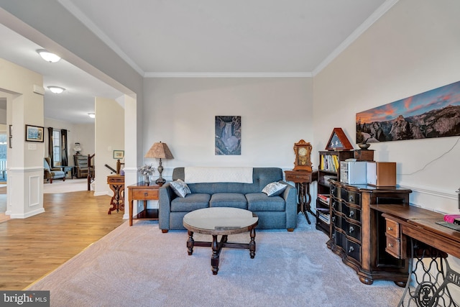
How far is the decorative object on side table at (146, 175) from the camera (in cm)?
361.1
